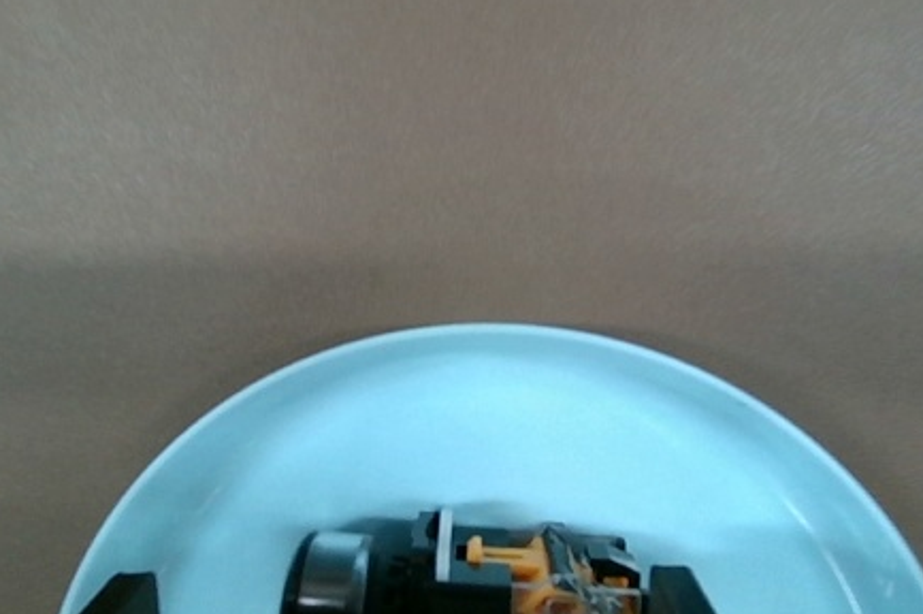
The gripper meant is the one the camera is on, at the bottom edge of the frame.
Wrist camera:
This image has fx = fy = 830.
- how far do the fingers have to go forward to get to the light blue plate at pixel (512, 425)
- Still 1.0 centimeters.
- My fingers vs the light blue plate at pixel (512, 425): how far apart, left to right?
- Looks like 2.1 centimeters right.
